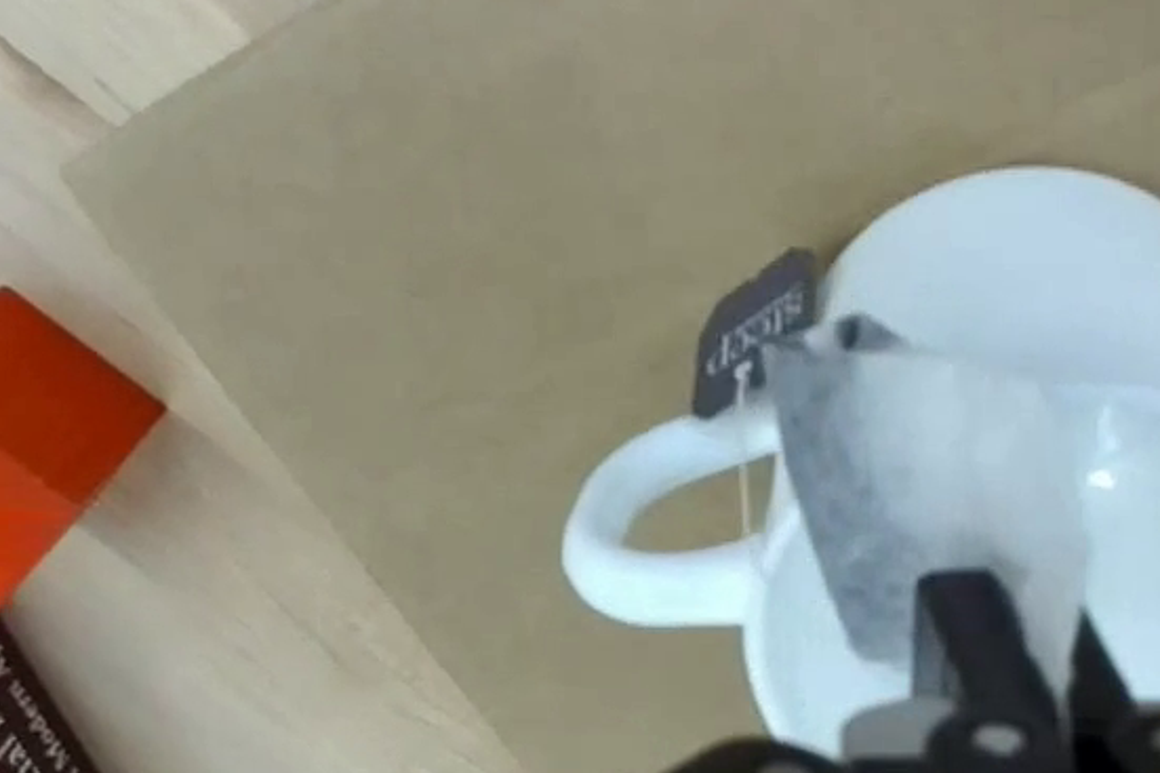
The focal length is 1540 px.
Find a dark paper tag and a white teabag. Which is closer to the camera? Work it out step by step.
Dark paper tag: pixel (758, 302), depth ≈ 26.0 cm
White teabag: pixel (927, 439), depth ≈ 17.5 cm
Comparison: 17.5 < 26.0
Closer to the camera: white teabag
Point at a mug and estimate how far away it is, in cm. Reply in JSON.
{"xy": [1038, 270], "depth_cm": 21.1}
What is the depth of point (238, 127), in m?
0.272
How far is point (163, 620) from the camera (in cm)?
44.4
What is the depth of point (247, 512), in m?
0.422
